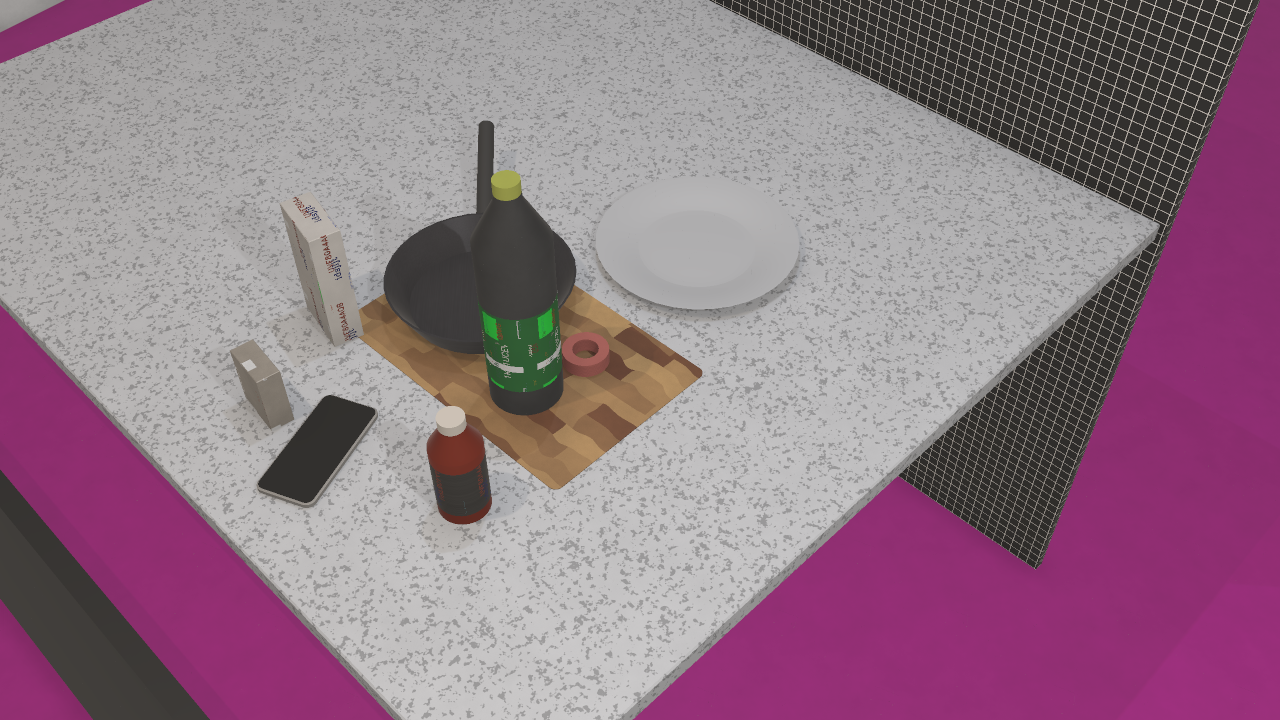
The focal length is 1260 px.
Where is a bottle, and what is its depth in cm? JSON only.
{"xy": [517, 300], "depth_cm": 134.1}
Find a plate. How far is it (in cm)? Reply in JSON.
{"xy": [697, 242], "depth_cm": 168.1}
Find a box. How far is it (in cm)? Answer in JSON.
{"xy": [322, 268], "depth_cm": 146.4}
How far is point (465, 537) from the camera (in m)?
1.354
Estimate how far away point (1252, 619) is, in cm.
220.7
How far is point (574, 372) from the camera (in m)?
1.514
